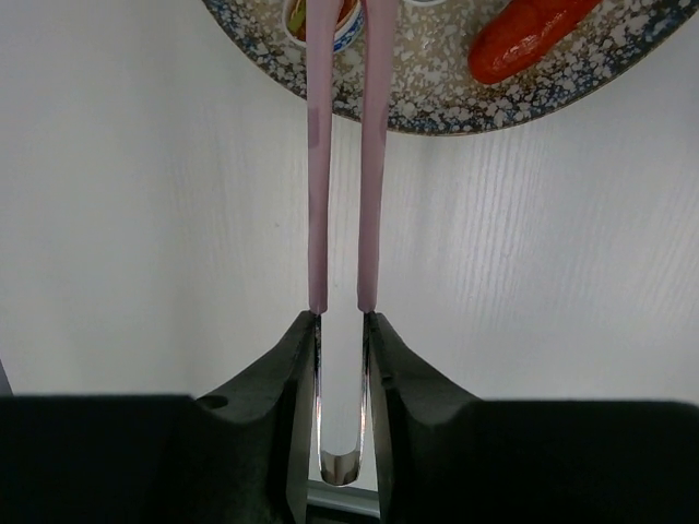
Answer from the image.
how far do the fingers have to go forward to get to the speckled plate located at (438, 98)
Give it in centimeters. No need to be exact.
13
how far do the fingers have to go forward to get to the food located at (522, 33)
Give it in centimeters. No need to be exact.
12
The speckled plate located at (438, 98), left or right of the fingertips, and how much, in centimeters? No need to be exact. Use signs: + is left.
-5
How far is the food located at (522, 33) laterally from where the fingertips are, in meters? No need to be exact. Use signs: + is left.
-0.08
